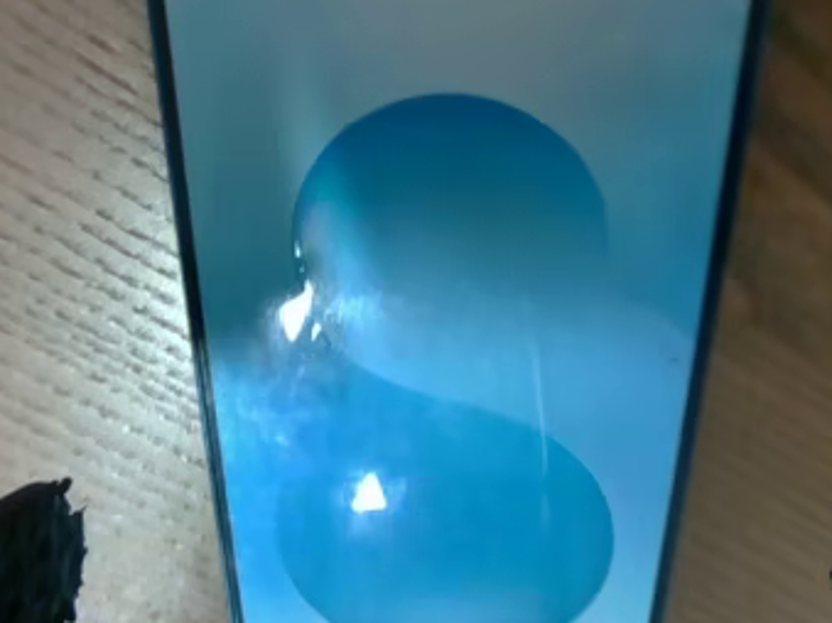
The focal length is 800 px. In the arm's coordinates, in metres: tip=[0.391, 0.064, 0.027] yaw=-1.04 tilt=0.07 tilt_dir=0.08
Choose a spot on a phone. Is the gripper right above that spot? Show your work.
Phone: pixel (450, 275)
Where the gripper would land: (454, 407)
Offset right in the image ≈ -0.001 m
Offset up in the image ≈ 0.022 m
Image right, in the arm's axes = (cos(yaw), sin(yaw)) = (cos(-1.04), sin(-1.04)) = (0.506, -0.862)
Image up, in the arm's axes = (-sin(yaw), cos(yaw)) = (0.862, 0.506)
Move = offset right · image right + offset up · image up = -0.001 · (0.506, -0.862) + 0.022 · (0.862, 0.506) = (0.018, 0.012) m
Goal = tip + move = (0.391, 0.064) + (0.018, 0.012) = (0.409, 0.076) m
Distance to move = √(0.018² + 0.012²) = 0.022 m
Lined up (within 0.02 m)? 0.022 ≥ 0.02, so no
